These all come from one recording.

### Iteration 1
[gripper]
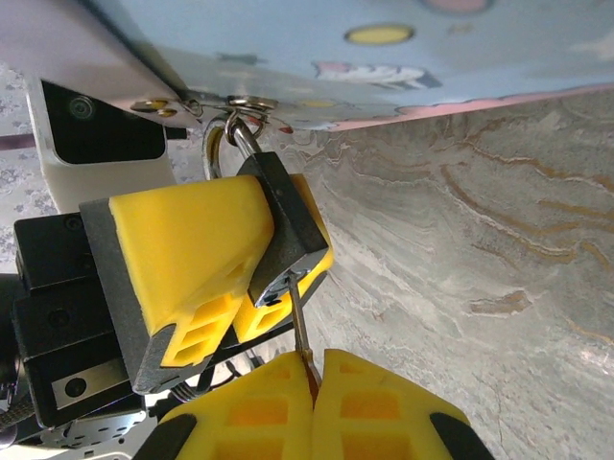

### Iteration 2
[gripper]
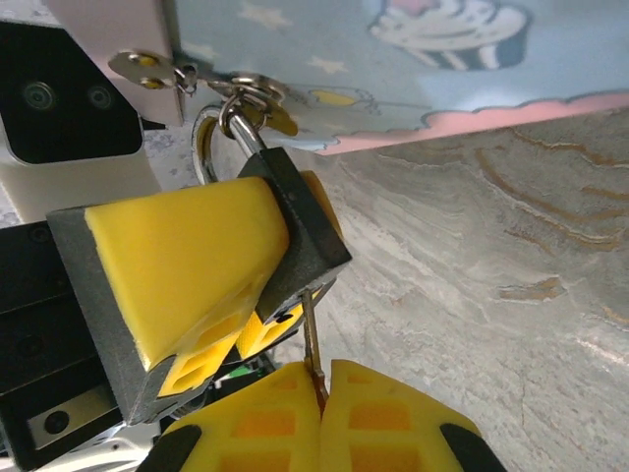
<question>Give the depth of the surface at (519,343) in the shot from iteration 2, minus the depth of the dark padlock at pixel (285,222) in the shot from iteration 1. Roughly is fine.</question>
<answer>43 millimetres</answer>
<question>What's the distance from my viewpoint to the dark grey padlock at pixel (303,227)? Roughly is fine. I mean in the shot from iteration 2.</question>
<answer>Approx. 73 millimetres</answer>
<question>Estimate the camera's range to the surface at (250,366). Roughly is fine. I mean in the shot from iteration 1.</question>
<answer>Approx. 564 millimetres</answer>
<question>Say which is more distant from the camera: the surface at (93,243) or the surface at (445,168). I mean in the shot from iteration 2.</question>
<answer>The surface at (445,168)</answer>
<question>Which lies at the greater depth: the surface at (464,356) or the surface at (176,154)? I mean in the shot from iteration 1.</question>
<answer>The surface at (176,154)</answer>
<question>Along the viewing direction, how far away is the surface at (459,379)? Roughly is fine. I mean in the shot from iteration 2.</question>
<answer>Approx. 158 millimetres</answer>
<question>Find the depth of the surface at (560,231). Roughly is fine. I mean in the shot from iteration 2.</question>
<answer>Approx. 108 millimetres</answer>
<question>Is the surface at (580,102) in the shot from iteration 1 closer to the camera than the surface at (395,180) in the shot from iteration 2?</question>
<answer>Yes</answer>
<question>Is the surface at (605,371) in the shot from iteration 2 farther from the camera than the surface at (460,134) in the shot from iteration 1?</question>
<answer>No</answer>
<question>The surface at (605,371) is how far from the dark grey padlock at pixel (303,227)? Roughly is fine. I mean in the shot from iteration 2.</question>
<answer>Approx. 93 millimetres</answer>
